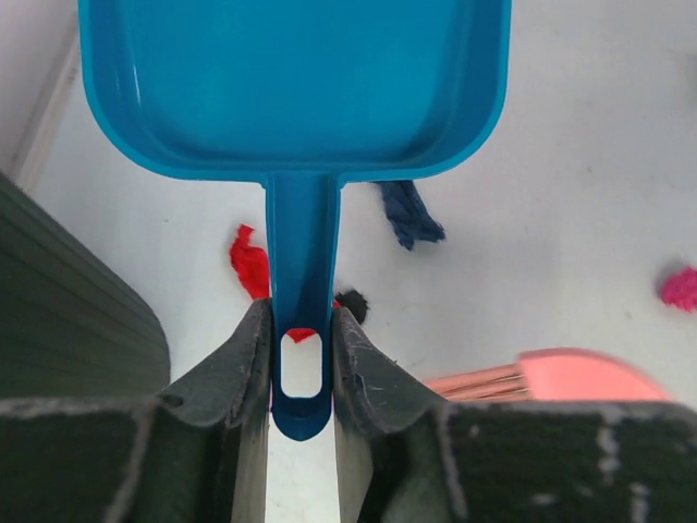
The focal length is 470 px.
Measure how much further back point (640, 50) is relative to point (451, 307).
A) 0.17m
B) 0.09m
C) 0.05m
D) 0.02m
Answer: B
Compared with point (538, 179), is point (375, 360) farther from the camera?
A) Yes
B) No
Answer: B
depth from camera for point (125, 205)
A) 0.10m
B) 0.26m
C) 0.43m
D) 0.16m
Answer: C
Point (614, 350) — depth?
A) 0.38m
B) 1.52m
C) 0.19m
D) 0.76m
Answer: A
Based on this photo, what's the distance between point (451, 307) and point (375, 360)?
A) 0.16m
B) 0.31m
Answer: B
